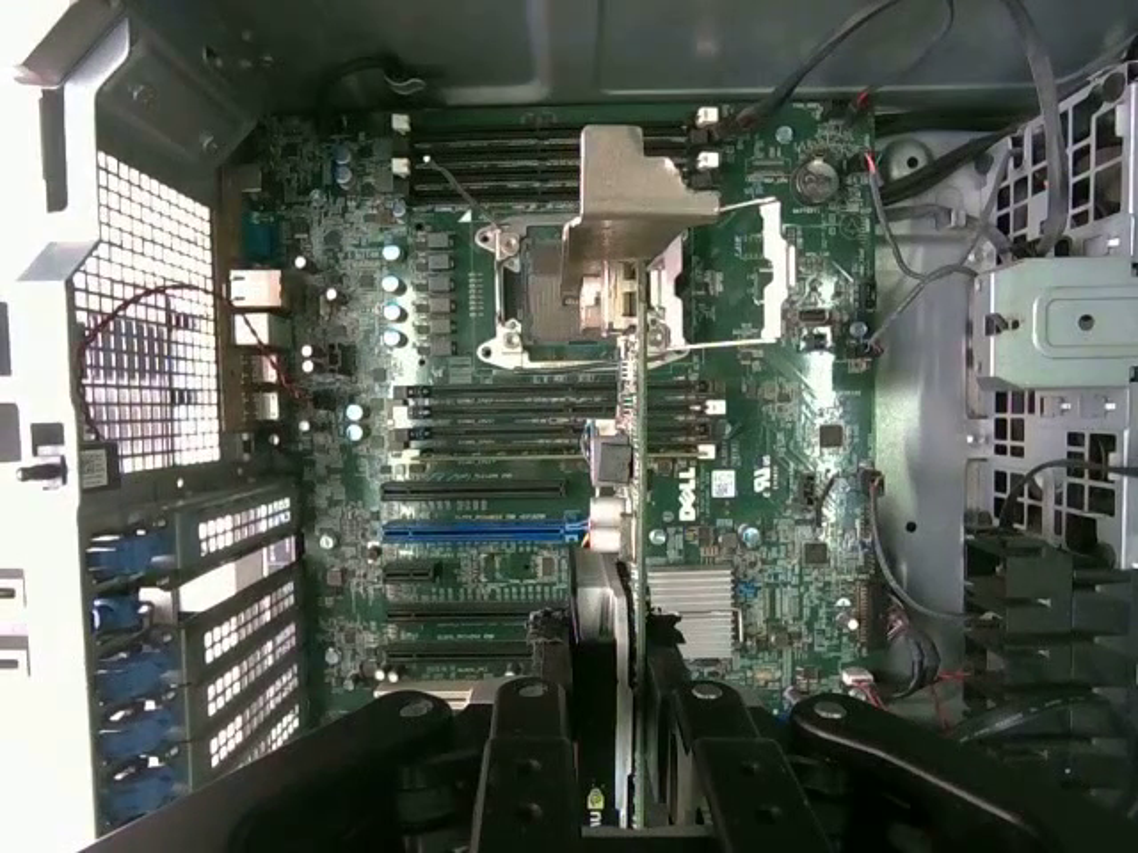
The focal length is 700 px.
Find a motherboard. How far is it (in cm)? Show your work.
Pixel: (520, 407)
Edges: (292, 415), (872, 401)
Apparent span = sqrt((872 - 292)**2 + (415 - 401)**2) = 580 px
True span ~ 28.5 cm
Distance = focal length * true span / apparent span = 700 * 28.5 / 580 = 34.4 cm
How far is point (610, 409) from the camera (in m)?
0.34
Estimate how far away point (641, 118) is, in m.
0.34
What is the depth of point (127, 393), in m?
0.24
